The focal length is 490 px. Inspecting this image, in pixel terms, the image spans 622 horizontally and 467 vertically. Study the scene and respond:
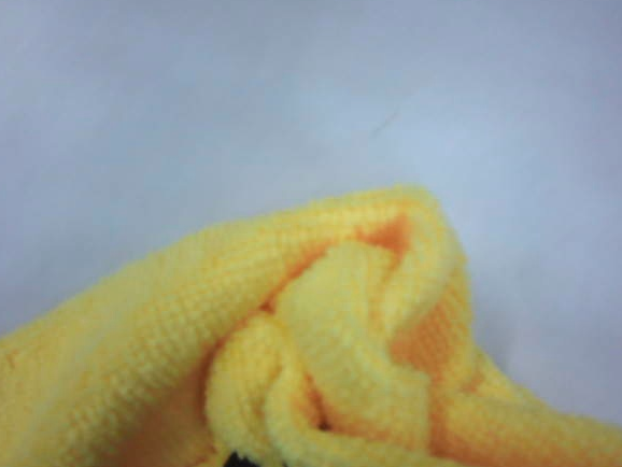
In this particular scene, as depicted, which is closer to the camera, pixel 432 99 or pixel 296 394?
pixel 296 394

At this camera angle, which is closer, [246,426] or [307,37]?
[246,426]

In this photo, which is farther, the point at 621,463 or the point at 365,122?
the point at 365,122

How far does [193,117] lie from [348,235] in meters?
0.044

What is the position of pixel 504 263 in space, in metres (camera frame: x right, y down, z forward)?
(0.043, 0.007, 0.109)

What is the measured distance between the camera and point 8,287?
10.8 cm

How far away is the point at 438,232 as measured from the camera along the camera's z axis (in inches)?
4.14

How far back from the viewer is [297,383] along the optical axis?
9.4 cm

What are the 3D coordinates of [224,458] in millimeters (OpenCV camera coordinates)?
(-18, 46, 99)

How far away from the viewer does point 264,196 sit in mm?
109

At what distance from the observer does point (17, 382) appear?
104 millimetres

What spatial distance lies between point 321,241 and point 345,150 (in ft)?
0.073

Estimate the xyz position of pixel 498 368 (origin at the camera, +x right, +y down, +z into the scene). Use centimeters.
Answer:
(4.1, 3.0, 10.6)

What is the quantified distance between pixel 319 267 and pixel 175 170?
3.9cm

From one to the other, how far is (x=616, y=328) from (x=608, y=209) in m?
0.027

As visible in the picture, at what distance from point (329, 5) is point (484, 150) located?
0.160 ft

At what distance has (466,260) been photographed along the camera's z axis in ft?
0.353

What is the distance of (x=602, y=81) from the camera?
115 mm

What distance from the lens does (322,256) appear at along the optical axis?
4.19 inches

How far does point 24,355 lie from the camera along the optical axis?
0.348ft

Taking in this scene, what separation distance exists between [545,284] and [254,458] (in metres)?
0.072
